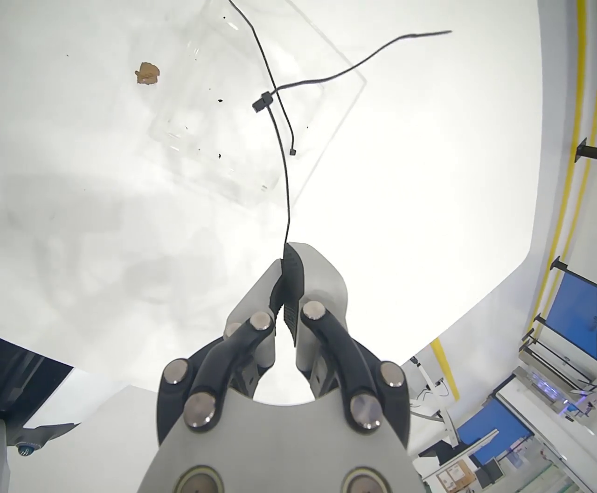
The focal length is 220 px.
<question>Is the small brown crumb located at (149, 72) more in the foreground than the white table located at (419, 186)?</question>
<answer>yes</answer>
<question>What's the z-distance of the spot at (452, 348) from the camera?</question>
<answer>about 2.405 m</answer>
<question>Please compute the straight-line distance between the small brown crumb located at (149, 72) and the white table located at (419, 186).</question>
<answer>about 0.272 m</answer>
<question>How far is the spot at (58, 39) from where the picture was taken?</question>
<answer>about 0.113 m</answer>
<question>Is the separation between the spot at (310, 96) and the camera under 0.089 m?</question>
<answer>no</answer>
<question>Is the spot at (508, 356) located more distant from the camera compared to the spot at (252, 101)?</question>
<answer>yes</answer>
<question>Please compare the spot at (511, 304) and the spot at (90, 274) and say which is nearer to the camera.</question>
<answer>the spot at (90, 274)</answer>
